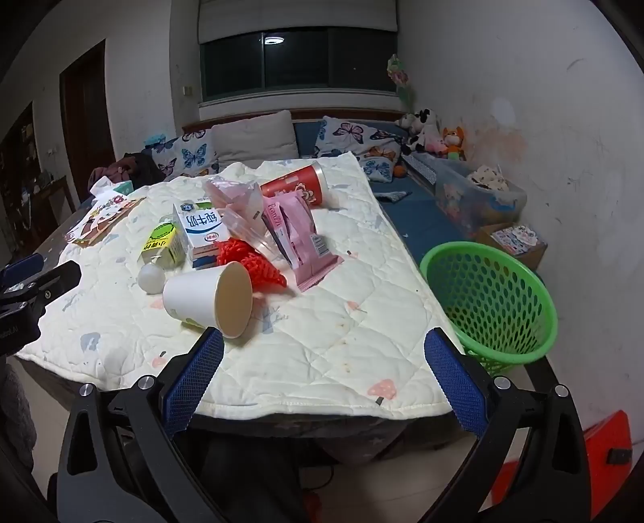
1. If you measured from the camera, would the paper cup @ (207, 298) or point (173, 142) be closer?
Weighing the paper cup @ (207, 298) against point (173, 142) for camera distance, the nearer is the paper cup @ (207, 298).
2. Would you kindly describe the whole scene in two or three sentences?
A table covered with a pale quilted cloth stands in a room with white walls, holding a cluster of cups, small cartons, packets and a red item. Behind it are seats with patterned cushions beneath a dark window, with soft toys and storage containers to the right. Black gripper parts with blue pads are visible in the foreground.
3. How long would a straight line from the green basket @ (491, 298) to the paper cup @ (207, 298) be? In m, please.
Going straight from the green basket @ (491, 298) to the paper cup @ (207, 298) covers 0.527 metres.
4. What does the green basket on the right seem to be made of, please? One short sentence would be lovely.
It seems to be made of plastic.
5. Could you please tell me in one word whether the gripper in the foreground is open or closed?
Open
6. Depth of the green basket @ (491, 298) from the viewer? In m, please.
The green basket @ (491, 298) lies at roughly 0.445 metres from the camera.
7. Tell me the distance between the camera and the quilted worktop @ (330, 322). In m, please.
Relative to the camera, the quilted worktop @ (330, 322) sits at a depth of 0.257 metres.
